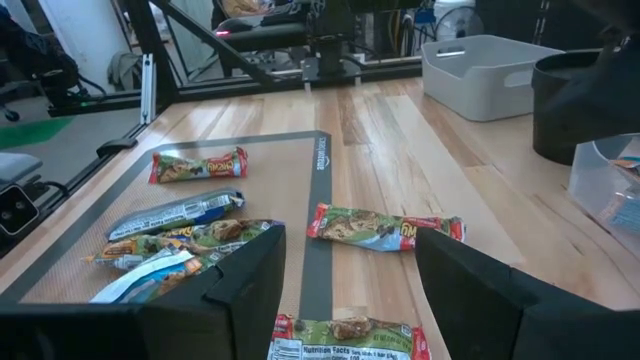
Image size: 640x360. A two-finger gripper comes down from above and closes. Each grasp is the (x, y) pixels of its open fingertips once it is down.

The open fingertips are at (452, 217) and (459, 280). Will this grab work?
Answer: No

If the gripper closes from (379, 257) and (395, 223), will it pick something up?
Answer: Yes

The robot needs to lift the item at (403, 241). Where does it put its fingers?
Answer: [[376, 269], [385, 211]]

